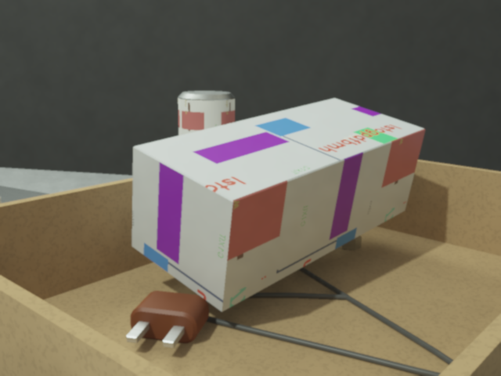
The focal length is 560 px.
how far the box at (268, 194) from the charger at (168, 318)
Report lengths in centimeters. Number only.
9.4
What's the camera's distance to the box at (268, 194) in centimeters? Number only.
32.8
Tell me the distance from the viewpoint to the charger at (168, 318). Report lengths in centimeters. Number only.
33.0
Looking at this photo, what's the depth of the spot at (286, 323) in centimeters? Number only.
36.0
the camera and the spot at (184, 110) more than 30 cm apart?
Yes
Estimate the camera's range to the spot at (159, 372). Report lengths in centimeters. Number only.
17.5
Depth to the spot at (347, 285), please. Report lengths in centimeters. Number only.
41.9
